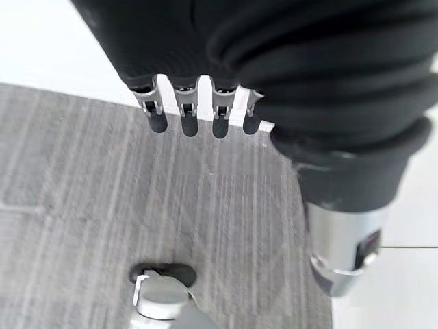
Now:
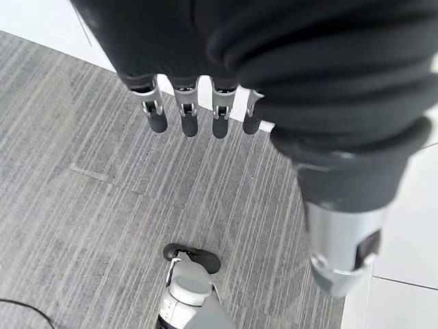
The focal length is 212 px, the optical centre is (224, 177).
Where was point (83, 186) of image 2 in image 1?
[17, 226]
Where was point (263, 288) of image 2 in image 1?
[246, 287]
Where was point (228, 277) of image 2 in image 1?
[206, 286]
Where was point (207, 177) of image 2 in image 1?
[162, 183]
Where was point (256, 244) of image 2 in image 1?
[229, 243]
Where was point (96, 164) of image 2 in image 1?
[27, 196]
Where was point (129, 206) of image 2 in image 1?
[77, 236]
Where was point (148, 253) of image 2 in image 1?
[112, 285]
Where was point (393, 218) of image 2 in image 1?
hidden
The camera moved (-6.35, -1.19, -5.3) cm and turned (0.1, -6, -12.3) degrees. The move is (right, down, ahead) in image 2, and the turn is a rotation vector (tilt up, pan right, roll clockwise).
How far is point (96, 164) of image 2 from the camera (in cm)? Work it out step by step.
In image 1: (27, 196)
Lens distortion: small
Corrected for the turn = (27, 196) rotated by (-0.1, 6, 12.3) degrees = (65, 158)
Shift in x = 65 − 96 = -31 px
Pixels from centre = 65 − 224 = -159 px
Depth = (focal length × move right − pixels from centre × move ahead) ÷ shift = (212 × (-6.35) − (-159) × (-5.3)) ÷ (-31) = (-1346.2 − 842.7) ÷ (-31) = -2188.9 ÷ (-31) = 70.6 cm
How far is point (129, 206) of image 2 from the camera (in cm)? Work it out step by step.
In image 1: (77, 236)
Lens distortion: small
Corrected for the turn = (77, 236) rotated by (-0.1, 6, 12.3) degrees = (99, 204)
Shift in x = 99 − 129 = -30 px
Pixels from centre = 99 − 224 = -125 px
Depth = (focal length × move right − pixels from centre × move ahead) ÷ shift = (212 × (-6.35) − (-125) × (-5.3)) ÷ (-30) = (-1346.2 − 662.5) ÷ (-30) = -2008.7 ÷ (-30) = 67.0 cm
